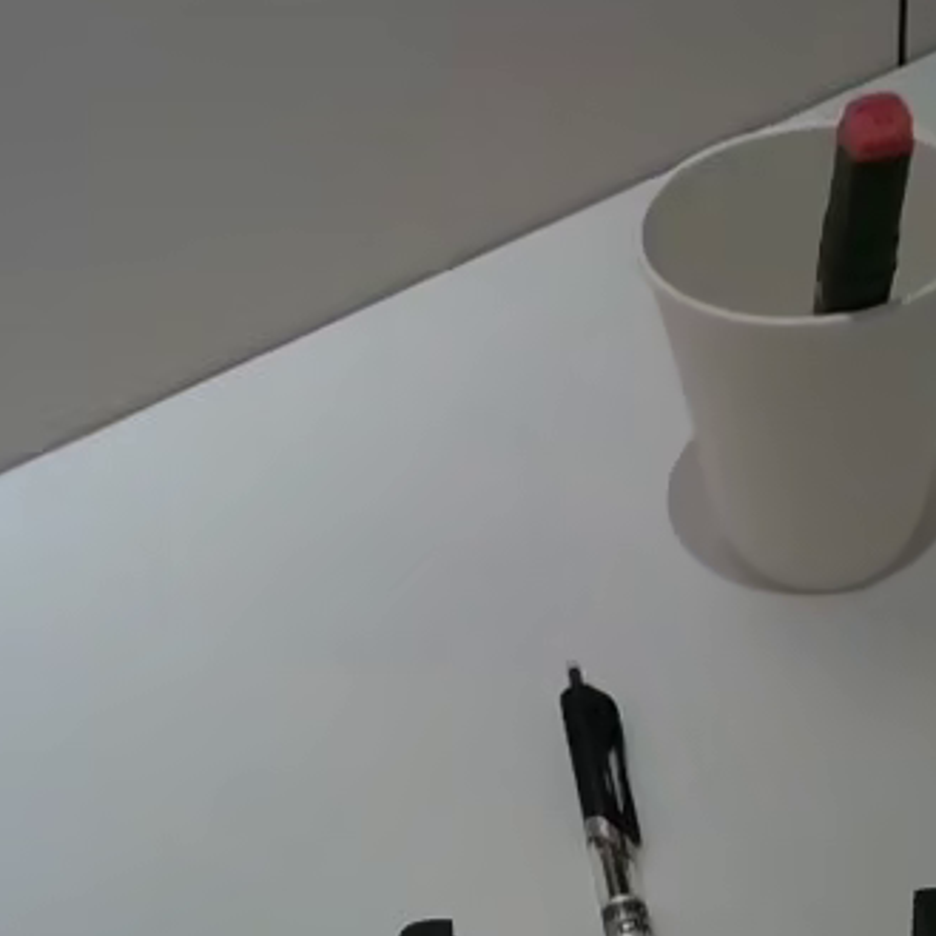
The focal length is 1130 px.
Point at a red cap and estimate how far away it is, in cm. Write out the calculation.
Pixel: (874, 126)
Endpoints: (840, 126), (911, 126)
Apparent size = 911 - 840 = 71 px
Real size ~ 1.3 cm
Distance from the camera = focal length * real size / apparent size = 1130 * 1.3 / 71 = 20.7 cm
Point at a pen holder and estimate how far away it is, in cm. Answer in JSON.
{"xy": [817, 391], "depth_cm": 26.7}
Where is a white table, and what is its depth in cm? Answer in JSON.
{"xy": [64, 846], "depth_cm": 30.8}
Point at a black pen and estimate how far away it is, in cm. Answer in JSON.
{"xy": [621, 923], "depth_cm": 27.0}
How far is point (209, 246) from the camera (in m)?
0.427
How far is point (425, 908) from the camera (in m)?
0.288
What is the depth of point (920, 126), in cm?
50.3
